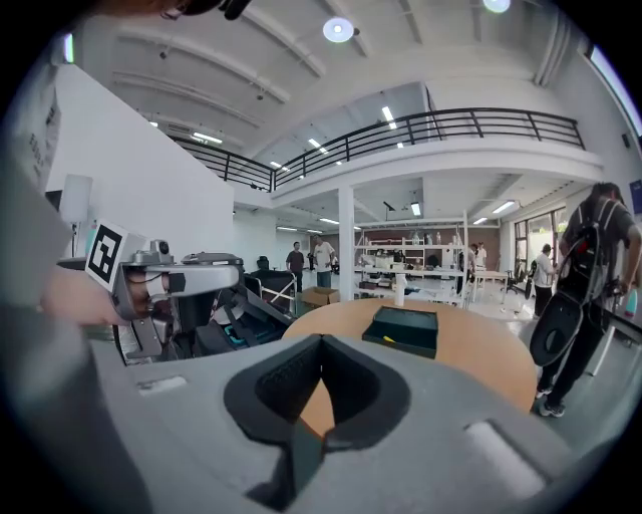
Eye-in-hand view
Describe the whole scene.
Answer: A wide fisheye view shows a bright indoor space with white walls, a high ceiling and a curved balcony with a railing. A round wooden-topped table with a dark open container stands in front of the gripper, with white shelving behind it. Several people are standing around the room, including one on the right with a dark backpack.
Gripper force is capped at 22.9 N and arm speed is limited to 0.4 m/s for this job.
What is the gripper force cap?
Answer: 22.9 N
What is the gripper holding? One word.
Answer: Nothing
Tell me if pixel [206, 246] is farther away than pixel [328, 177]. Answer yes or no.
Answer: No.
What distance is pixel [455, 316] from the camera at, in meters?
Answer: 0.58 meters.
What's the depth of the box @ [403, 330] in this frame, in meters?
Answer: 0.46 meters.
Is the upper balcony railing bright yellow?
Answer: No, the railing is dark.
